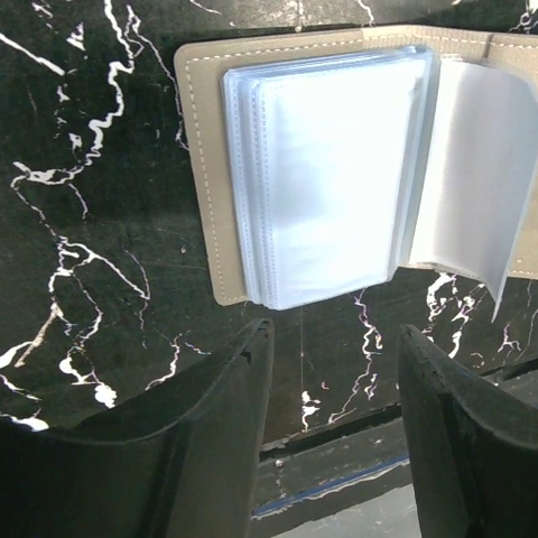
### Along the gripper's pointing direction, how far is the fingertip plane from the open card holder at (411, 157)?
Roughly 2.4 inches

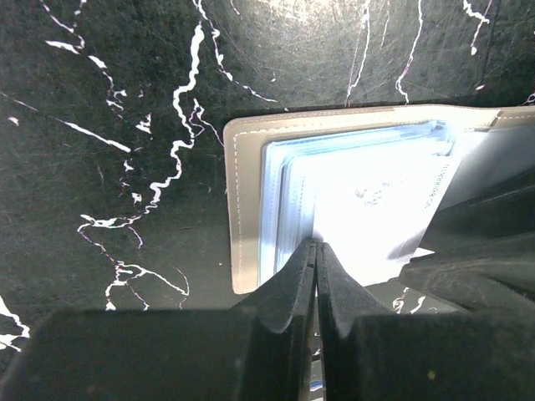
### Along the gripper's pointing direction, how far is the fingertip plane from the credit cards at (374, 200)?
Roughly 0.3 inches

